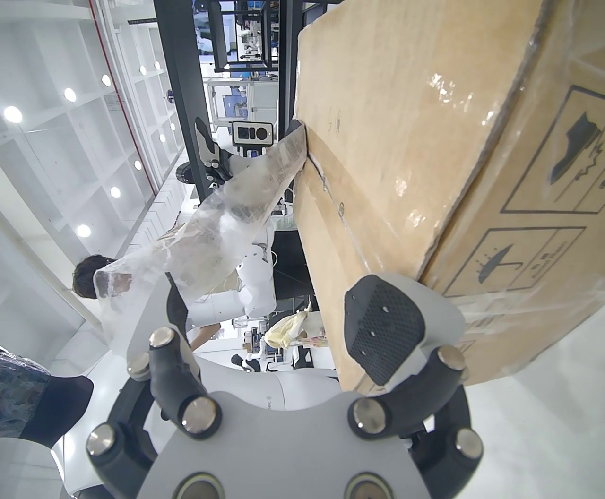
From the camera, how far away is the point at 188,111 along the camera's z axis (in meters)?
0.677

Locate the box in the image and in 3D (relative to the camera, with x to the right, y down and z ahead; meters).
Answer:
(401, 118), at (0.045, -0.055, 0.094)

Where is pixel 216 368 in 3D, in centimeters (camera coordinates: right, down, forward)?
(-18.3, 28.0, 52.9)

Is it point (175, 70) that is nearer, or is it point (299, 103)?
point (299, 103)

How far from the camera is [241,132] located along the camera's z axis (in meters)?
0.353

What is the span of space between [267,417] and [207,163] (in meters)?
0.277

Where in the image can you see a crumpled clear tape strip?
(236, 203)

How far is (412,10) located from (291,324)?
1.477 meters

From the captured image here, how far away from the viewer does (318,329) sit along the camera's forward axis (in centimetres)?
143.4

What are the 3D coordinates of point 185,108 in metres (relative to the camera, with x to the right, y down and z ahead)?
(-0.322, -0.409, 0.652)

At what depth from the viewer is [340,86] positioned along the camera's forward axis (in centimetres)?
15.3

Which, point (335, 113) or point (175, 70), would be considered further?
point (175, 70)

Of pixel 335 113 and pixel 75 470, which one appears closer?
pixel 335 113

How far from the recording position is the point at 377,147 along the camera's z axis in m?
0.115

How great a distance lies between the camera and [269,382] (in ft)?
1.789

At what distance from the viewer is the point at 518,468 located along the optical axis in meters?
0.189

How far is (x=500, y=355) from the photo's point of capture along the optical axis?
0.154 m

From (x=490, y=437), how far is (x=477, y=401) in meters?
0.035

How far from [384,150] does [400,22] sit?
5.2cm
